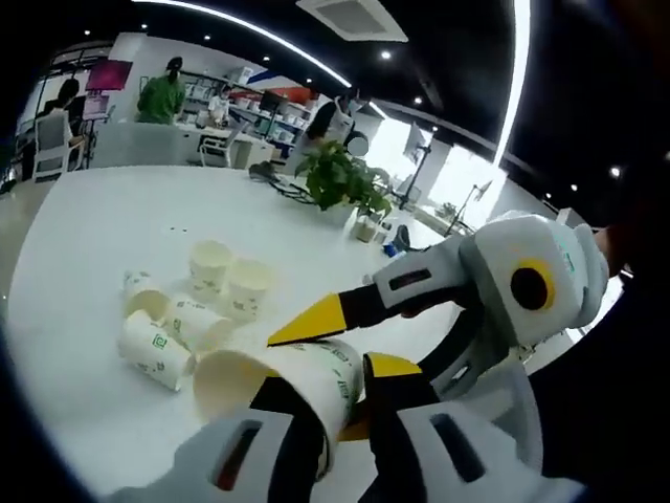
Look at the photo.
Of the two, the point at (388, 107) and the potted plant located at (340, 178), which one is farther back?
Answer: point at (388, 107)
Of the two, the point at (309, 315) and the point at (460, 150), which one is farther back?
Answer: point at (460, 150)
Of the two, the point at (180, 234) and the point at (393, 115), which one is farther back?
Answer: point at (393, 115)
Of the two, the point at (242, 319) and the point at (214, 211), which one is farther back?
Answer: point at (214, 211)
